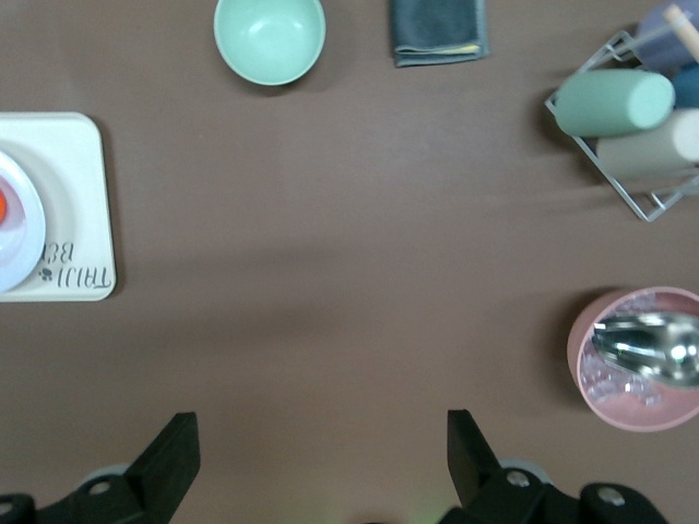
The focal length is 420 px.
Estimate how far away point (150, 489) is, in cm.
11.4
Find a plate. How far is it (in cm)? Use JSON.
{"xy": [23, 228], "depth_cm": 61.0}
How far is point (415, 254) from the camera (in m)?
0.614
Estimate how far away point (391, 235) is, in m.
0.610
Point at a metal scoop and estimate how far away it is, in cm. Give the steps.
Location: (651, 344)
Endpoints: (645, 313), (645, 376)
Apparent span = 376 - 313 = 63 px
Physical span ≈ 8.9 cm
Distance from the camera = focal length · physical span / apparent span = 420 · 8.9 / 63 = 59.3 cm
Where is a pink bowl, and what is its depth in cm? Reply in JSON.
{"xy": [625, 412], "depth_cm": 58.7}
